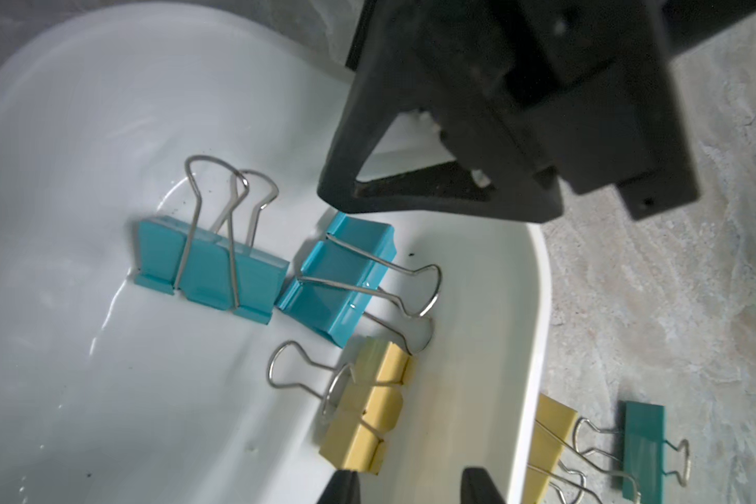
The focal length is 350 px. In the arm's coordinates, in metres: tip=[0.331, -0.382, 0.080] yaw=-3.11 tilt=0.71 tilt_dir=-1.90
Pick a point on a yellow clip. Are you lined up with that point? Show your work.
Yellow clip: at (366, 409)
Spot straight below the gripper: (372, 442)
Gap right in the image ≈ -0.004 m
Gap up in the image ≈ 0.013 m
Image right, in the arm's axes = (cos(yaw), sin(yaw)) = (cos(-3.11), sin(-3.11)) = (-1.000, -0.032)
Image up, in the arm's axes = (-sin(yaw), cos(yaw)) = (0.032, -1.000)
Move = gap right * image right + gap up * image up = -0.004 * (-1.000, -0.032) + 0.013 * (0.032, -1.000) = (0.004, -0.013) m
Target = tip + move = (0.331, -0.382) + (0.004, -0.013) = (0.335, -0.395) m
Distance to move = sqrt(0.004^2 + (-0.013)^2) = 0.014 m
Lined up (within 0.02 m)? 0.014 < 0.02, so yes
